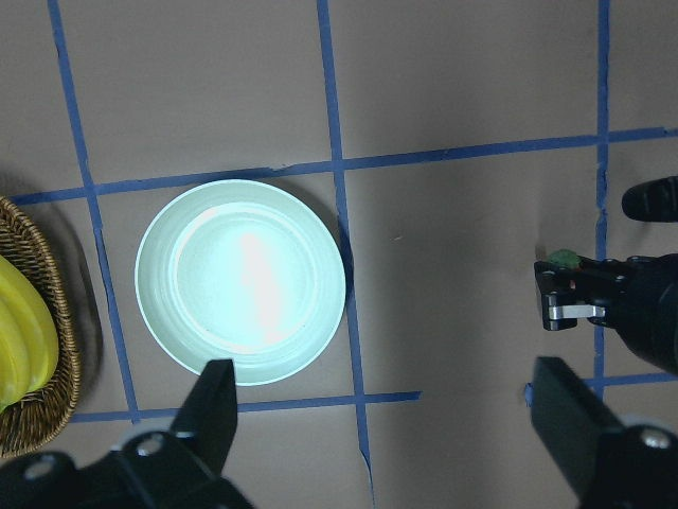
- is the plate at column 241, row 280 more right than the gripper fingers
(Y/N)
- N.
- After going 60 centimetres forward, am I still short of the plate? (Y/N)
- N.
